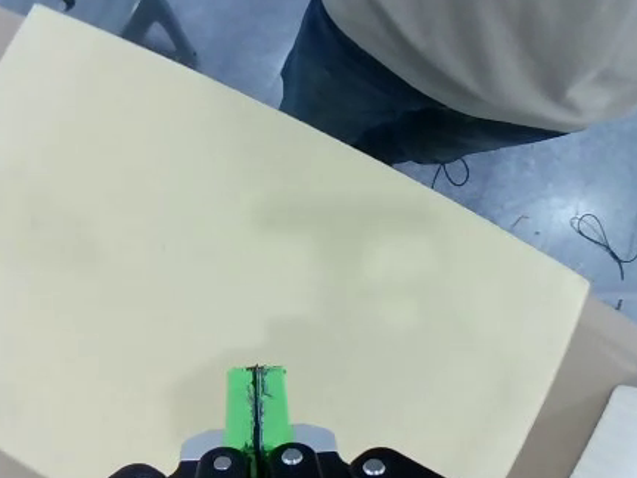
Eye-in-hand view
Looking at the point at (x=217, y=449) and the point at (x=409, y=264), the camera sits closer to the point at (x=217, y=449).
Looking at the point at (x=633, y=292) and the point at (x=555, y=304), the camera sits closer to the point at (x=555, y=304).
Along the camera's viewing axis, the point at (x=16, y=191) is 9.2 in out.
